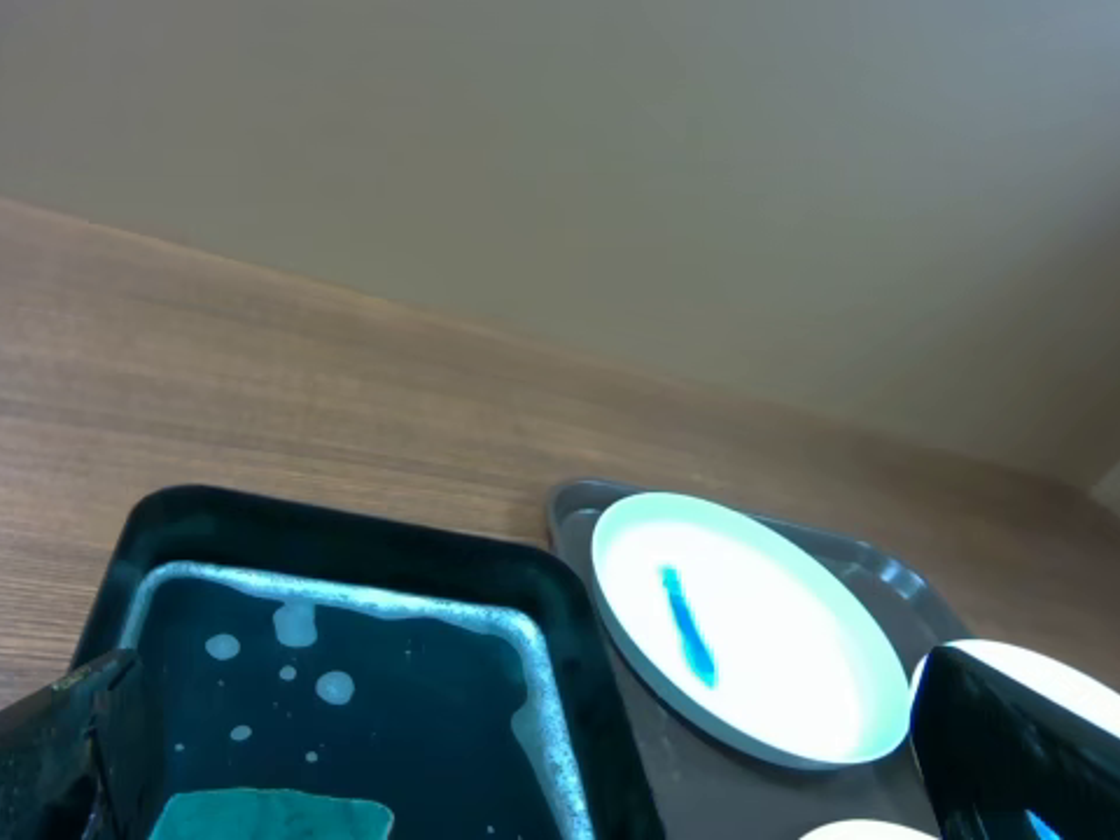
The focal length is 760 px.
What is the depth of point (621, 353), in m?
0.694
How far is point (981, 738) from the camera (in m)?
0.081
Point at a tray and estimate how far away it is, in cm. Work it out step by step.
Position in the image: (477, 736)
Opposite edges: (78, 646), (613, 686)
Apparent size = sqrt((613 - 78)^2 + (686 - 646)^2) = 536 px
Real size ≈ 19.3 cm
Distance = focal length * real size / apparent size = 760 * 19.3 / 536 = 27.4 cm
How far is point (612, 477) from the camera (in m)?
0.514
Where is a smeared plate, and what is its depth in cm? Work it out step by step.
Position in the image: (803, 703)
Opposite edges: (598, 524), (895, 747)
Apparent size = sqrt((895 - 598)^2 + (747 - 524)^2) = 371 px
Real size ≈ 18.2 cm
Distance = focal length * real size / apparent size = 760 * 18.2 / 371 = 37.3 cm
